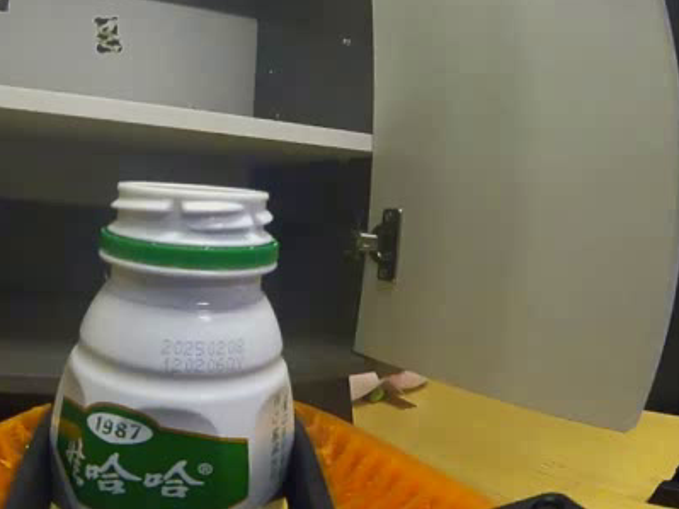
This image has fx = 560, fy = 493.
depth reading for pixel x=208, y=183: 61.0 cm
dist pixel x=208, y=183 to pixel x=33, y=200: 20.3 cm
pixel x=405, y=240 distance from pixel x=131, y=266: 33.0 cm
